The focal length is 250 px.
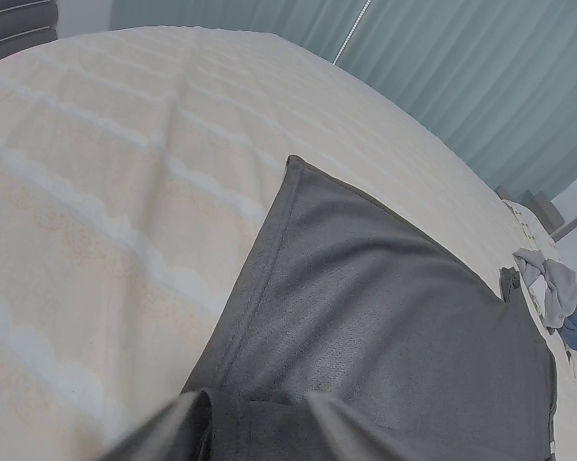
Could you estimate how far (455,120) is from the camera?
134.5 centimetres

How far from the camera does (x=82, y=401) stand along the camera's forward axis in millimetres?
63

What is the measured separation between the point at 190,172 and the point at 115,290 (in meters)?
0.107

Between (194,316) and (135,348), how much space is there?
0.033 metres

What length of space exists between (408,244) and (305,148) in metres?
0.151

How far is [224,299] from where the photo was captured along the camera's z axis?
0.126 m

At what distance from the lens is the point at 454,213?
435mm

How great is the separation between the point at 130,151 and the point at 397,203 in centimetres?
29.6

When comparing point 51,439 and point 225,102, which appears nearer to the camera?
point 51,439

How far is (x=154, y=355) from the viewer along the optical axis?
0.090m

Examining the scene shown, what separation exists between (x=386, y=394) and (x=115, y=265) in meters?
0.173

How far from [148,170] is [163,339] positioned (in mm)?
116

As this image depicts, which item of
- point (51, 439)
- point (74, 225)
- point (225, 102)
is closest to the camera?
point (51, 439)

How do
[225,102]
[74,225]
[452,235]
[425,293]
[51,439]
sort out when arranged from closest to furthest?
[51,439] → [74,225] → [425,293] → [225,102] → [452,235]

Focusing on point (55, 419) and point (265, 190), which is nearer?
point (55, 419)

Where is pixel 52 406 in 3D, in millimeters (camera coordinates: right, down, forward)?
(-92, 67, 55)

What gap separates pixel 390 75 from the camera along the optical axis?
4.286ft

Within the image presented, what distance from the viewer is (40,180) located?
4.38 inches

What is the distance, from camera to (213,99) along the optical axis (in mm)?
274

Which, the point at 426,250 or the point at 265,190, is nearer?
the point at 265,190

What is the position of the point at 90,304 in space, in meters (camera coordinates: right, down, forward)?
(-0.091, 0.032, 0.089)

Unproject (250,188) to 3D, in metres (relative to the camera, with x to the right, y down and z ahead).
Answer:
(-0.029, -0.033, 0.194)

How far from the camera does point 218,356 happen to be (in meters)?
0.103
